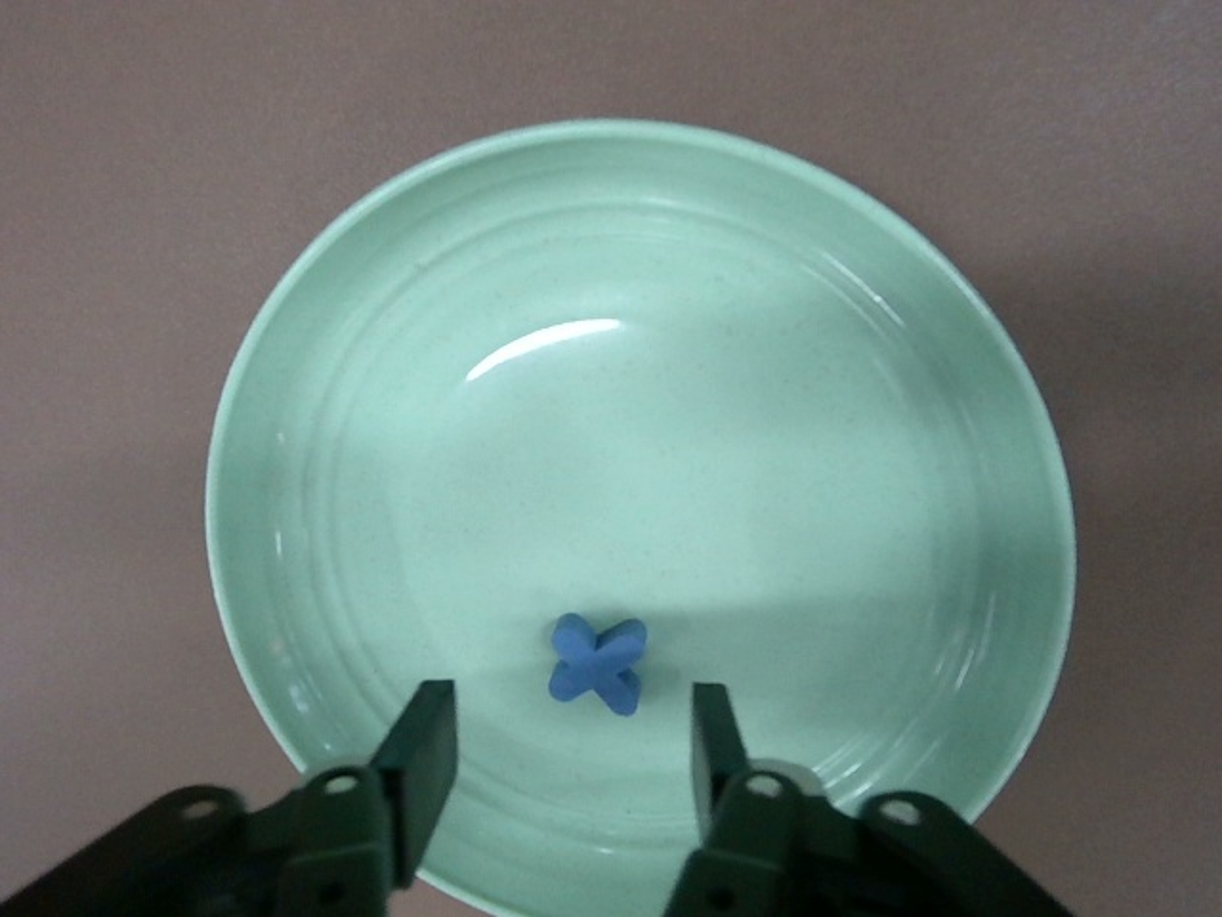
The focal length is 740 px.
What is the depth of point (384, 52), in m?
0.17
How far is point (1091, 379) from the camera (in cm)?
16.6
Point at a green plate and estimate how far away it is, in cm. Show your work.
Pixel: (764, 383)
Edges: (226, 631), (1035, 387)
Apparent span = √((1035 - 226)² + (631 - 387)²) = 845 px
True span ≈ 19.5 cm
Distance from the camera = focal length · true span / apparent span = 740 · 19.5 / 845 = 17.1 cm
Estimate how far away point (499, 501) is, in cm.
19.2
